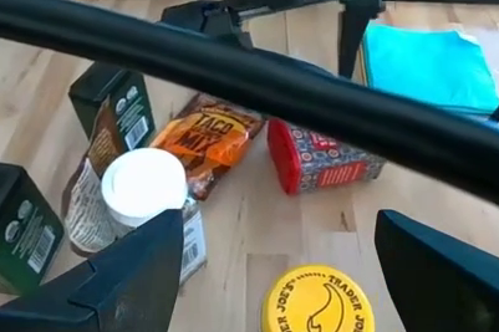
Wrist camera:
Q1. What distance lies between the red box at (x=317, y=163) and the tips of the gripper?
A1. 20.1 cm

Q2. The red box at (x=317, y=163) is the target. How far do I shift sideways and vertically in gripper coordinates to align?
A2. right 4.5 cm, down 5.5 cm

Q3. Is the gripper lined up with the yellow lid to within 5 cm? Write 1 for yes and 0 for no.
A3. 0

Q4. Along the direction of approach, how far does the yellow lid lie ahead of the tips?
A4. 4.1 cm

